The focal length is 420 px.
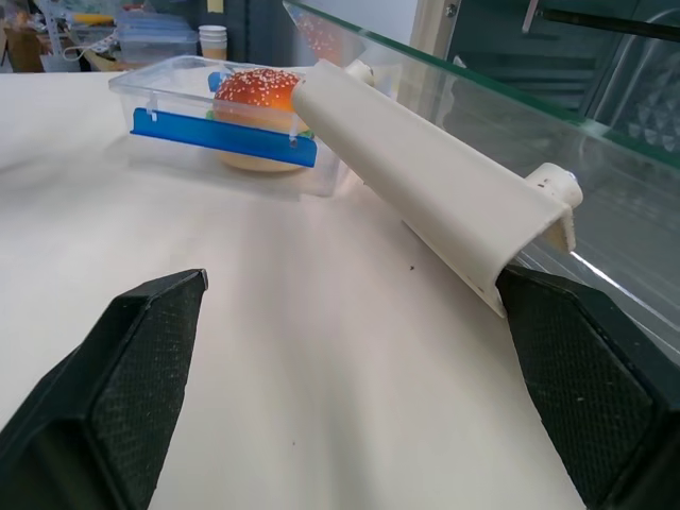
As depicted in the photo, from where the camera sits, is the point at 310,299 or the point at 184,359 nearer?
the point at 184,359

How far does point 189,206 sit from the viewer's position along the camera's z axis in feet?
1.046

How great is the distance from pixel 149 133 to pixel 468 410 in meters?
0.292

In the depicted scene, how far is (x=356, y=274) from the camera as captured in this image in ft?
0.887

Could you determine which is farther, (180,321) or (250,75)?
(250,75)

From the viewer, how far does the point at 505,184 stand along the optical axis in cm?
10.3

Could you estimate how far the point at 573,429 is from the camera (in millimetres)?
70

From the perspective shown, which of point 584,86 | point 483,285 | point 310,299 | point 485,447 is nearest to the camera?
point 483,285

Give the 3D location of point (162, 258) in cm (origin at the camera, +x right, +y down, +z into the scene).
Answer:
(-10.8, 0.3, 26.4)

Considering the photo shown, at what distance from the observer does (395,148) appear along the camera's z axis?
0.413 ft

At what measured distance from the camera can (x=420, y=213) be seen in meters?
0.114

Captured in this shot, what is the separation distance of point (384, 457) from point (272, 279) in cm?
12.6

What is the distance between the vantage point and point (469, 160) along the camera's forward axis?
11.2 centimetres

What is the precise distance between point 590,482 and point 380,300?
0.187 metres

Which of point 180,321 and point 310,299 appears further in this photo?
point 310,299

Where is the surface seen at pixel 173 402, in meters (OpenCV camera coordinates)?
(-0.030, 0.028, 0.078)

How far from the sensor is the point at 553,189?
0.365ft

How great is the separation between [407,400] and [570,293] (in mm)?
137

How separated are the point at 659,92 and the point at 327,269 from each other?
29.3 cm

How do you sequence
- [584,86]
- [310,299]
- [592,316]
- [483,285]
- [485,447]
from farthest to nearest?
[584,86]
[310,299]
[485,447]
[483,285]
[592,316]

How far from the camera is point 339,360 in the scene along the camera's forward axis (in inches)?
8.33

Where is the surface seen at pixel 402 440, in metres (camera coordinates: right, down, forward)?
(0.029, 0.079, 0.178)

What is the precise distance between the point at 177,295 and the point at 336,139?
0.283ft
